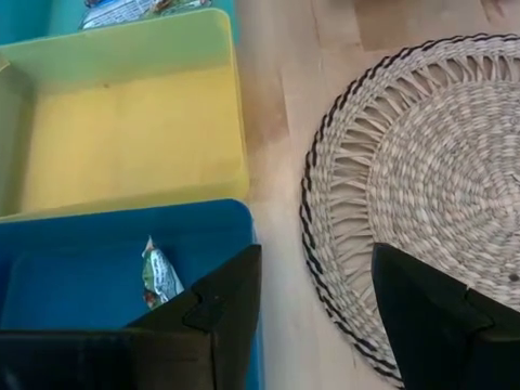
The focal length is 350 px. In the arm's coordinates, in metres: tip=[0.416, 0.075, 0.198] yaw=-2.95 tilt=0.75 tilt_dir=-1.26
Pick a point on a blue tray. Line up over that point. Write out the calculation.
Blue tray: pixel (67, 275)
Going straight down, the gripper lands at: (329, 314)
Offset right in the image ≈ -0.244 m
Offset up in the image ≈ 0.037 m
Image right, in the arm's axes = (cos(yaw), sin(yaw)) = (cos(-2.95), sin(-2.95)) = (-0.982, -0.190)
Image up, in the arm's axes = (-sin(yaw), cos(yaw)) = (0.190, -0.982)
Move = offset right * image right + offset up * image up = -0.244 * (-0.982, -0.190) + 0.037 * (0.190, -0.982) = (0.247, 0.010) m
New position = tip + move = (0.416, 0.075) + (0.247, 0.010) = (0.663, 0.085) m
Length of the move = sqrt(0.247^2 + 0.010^2) = 0.247 m
Lined up already (within 0.02 m)? 0.247 >= 0.02, so no
